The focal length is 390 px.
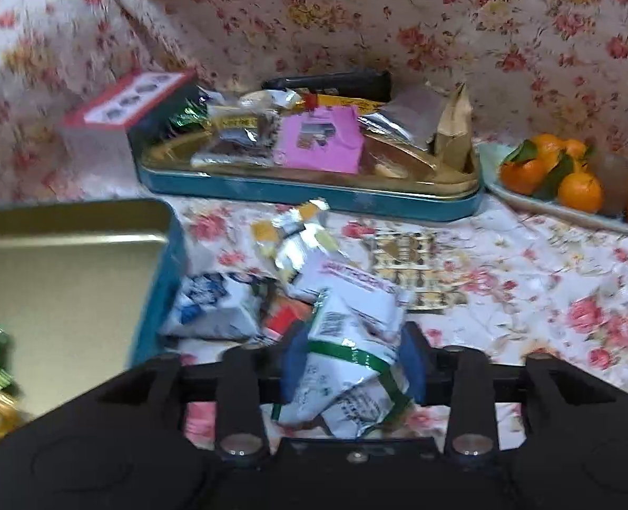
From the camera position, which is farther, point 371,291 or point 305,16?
point 305,16

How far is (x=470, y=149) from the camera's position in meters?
0.31

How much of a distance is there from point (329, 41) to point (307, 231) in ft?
0.88

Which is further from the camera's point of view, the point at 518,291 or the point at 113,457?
the point at 518,291

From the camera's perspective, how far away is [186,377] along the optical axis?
86mm

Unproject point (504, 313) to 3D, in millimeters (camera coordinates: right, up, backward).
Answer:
(114, -37, -216)

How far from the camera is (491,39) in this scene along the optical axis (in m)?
0.32

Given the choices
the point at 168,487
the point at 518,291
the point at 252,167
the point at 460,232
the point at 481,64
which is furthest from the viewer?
the point at 481,64

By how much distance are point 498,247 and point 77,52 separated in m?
0.48

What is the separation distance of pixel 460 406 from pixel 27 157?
46.3 cm

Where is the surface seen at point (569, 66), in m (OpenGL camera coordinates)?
(0.250, 0.188, -0.297)

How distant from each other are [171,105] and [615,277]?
429 mm

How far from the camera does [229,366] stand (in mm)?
88

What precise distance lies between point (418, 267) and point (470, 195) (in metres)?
0.08

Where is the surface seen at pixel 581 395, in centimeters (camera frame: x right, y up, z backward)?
(5.5, -3.1, -6.5)

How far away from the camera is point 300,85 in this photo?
402 mm

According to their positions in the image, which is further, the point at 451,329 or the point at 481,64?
the point at 481,64

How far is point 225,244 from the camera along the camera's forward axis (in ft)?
0.90

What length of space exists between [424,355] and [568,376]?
1.51 inches

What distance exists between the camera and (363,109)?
0.35 m

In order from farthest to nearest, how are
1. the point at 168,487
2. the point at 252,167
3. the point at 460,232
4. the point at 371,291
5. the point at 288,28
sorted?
1. the point at 288,28
2. the point at 252,167
3. the point at 460,232
4. the point at 371,291
5. the point at 168,487

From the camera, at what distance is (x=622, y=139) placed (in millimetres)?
321

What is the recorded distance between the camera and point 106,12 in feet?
1.19
